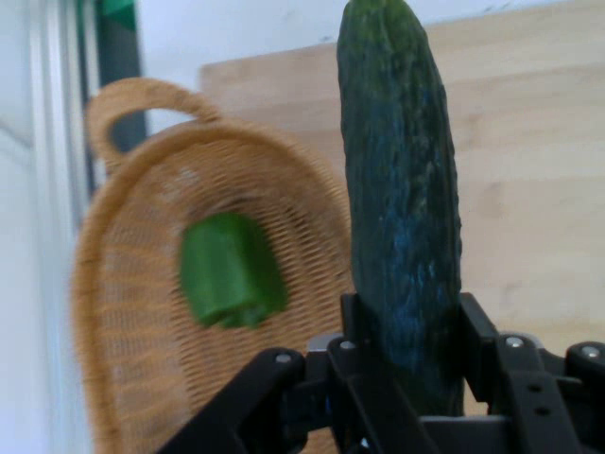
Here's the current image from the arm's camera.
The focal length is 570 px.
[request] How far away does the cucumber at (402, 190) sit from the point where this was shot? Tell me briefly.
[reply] The camera is 15.2 centimeters from the cucumber at (402, 190).
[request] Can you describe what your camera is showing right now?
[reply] My gripper is holding a dark green cucumber above a light wooden surface, beside a wicker basket with a green pepper in it.
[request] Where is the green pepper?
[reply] The green pepper is in the wicker basket.
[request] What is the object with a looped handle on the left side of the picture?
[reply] A wicker basket
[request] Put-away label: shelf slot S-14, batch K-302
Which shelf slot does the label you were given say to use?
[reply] Slot S-14
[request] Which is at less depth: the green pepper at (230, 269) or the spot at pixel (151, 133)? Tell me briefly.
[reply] The closer one is the green pepper at (230, 269).
